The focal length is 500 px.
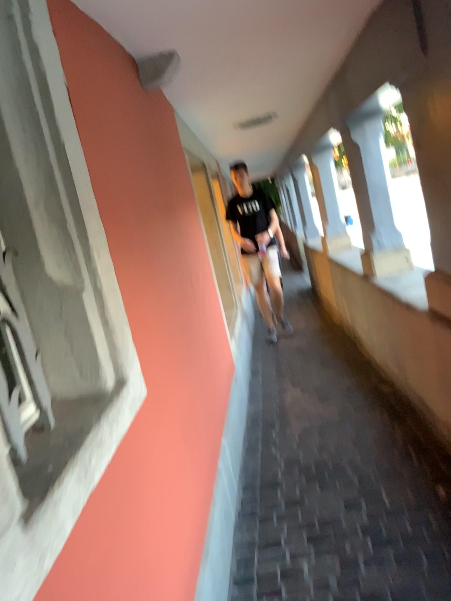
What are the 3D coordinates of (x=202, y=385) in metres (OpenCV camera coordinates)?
(-0.10, 0.42, 2.33)

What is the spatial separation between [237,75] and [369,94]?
2.39 ft

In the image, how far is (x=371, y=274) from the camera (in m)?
3.62

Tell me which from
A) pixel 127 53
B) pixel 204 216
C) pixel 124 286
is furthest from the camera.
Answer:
pixel 204 216

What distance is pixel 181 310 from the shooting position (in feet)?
7.19

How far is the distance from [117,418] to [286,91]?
2868mm

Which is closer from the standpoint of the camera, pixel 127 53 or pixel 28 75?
pixel 28 75

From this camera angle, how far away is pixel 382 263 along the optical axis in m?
3.55

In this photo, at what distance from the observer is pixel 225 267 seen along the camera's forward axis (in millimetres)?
4691

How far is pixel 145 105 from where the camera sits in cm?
220

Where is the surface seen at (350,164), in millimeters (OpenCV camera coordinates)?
(917, -946, 3674)

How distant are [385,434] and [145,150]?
6.47ft

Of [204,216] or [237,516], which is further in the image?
[204,216]

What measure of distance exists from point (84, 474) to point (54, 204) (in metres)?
0.66

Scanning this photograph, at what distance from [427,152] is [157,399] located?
5.09 ft

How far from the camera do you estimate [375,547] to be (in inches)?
76.4

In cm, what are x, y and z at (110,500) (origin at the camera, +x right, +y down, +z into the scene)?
(-24, 44, 108)

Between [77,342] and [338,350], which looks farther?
[338,350]

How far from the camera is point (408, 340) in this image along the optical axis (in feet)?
9.20

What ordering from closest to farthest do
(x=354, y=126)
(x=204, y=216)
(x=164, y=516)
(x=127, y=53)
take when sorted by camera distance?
(x=164, y=516)
(x=127, y=53)
(x=354, y=126)
(x=204, y=216)

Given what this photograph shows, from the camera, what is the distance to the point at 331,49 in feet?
8.81

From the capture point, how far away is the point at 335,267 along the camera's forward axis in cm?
495

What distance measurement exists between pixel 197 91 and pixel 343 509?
7.72 feet
